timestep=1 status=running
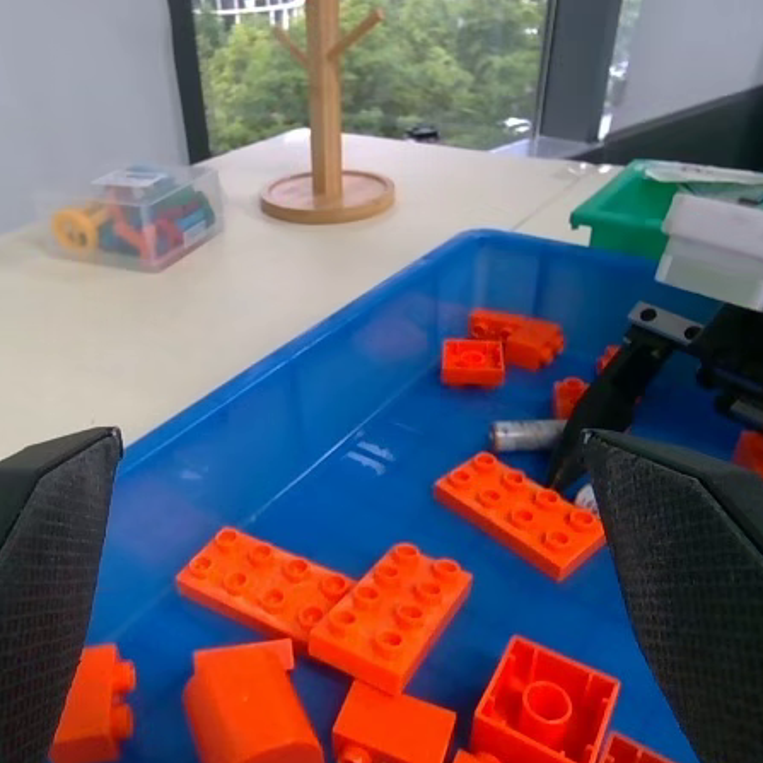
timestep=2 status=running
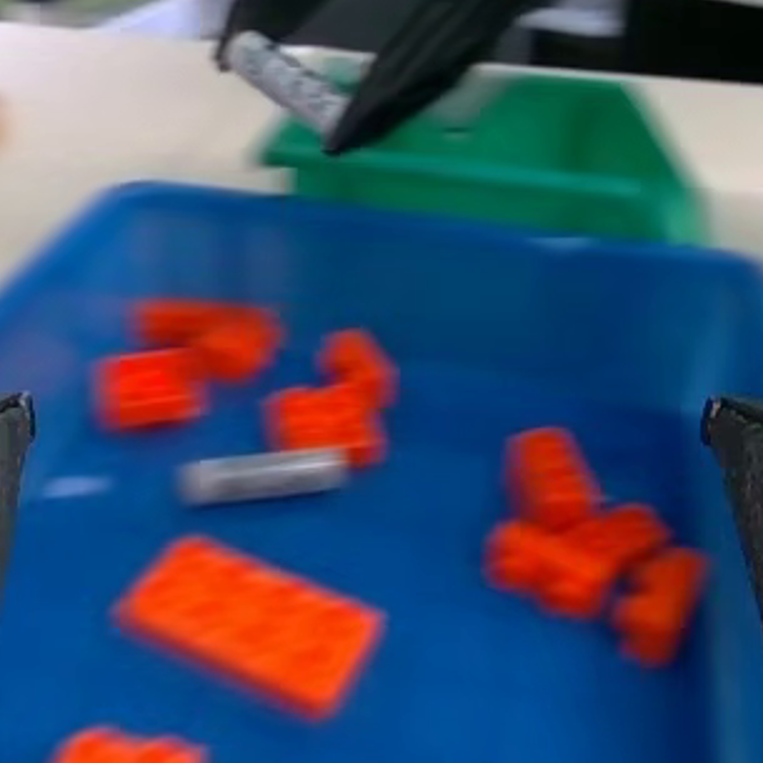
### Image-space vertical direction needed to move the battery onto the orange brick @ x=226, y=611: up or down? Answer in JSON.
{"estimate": "down"}

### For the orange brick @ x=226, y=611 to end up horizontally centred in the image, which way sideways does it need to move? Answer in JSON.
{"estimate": "right"}

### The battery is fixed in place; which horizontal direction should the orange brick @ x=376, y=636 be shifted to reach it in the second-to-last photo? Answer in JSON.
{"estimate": "right"}

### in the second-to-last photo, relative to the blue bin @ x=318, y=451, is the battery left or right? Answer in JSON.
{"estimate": "right"}

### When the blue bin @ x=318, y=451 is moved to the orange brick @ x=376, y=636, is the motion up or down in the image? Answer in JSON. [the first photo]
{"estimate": "down"}

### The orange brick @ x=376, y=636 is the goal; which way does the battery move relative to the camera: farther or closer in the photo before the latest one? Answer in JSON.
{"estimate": "closer"}

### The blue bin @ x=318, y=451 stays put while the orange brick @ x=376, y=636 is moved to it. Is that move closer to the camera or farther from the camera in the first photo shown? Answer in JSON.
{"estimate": "farther"}

